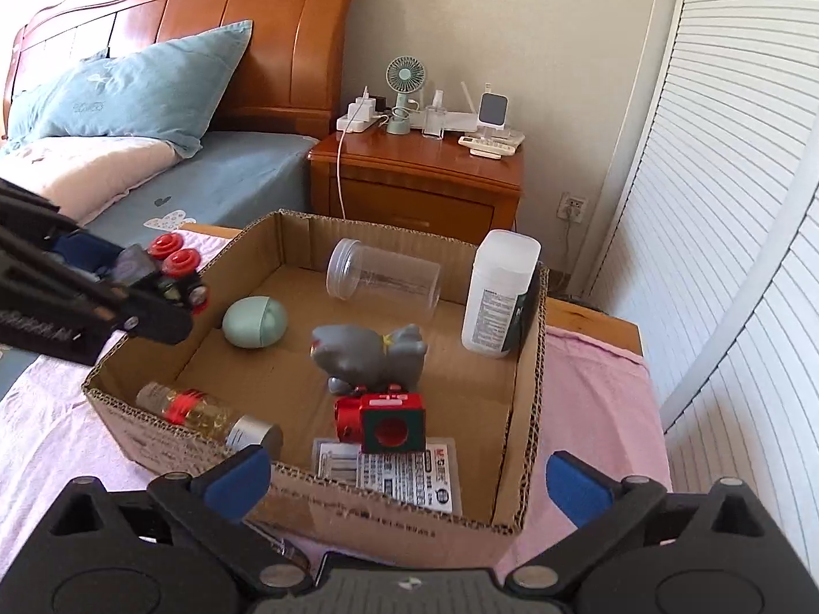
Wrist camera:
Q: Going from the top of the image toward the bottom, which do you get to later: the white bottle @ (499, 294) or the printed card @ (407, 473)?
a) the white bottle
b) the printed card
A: b)
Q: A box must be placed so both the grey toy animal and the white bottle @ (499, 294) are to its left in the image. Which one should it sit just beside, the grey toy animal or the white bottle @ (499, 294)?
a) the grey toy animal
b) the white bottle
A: b)
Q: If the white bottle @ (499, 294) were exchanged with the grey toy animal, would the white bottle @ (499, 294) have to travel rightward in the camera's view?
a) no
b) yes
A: a)
